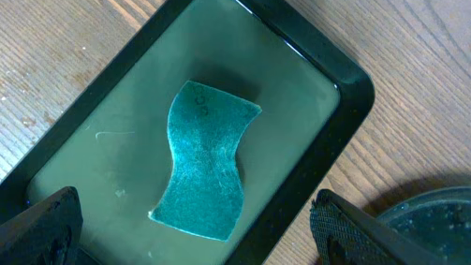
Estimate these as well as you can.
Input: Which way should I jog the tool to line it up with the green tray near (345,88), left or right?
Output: right
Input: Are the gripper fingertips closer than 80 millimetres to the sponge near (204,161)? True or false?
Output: false
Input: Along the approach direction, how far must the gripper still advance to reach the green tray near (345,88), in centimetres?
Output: approx. 19.1 centimetres
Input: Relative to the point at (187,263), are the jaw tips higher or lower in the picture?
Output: higher
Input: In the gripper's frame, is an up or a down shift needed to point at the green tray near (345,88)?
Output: down
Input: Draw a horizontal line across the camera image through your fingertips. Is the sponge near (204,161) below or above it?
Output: above
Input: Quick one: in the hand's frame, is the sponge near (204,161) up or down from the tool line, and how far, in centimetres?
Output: 8.0 centimetres down
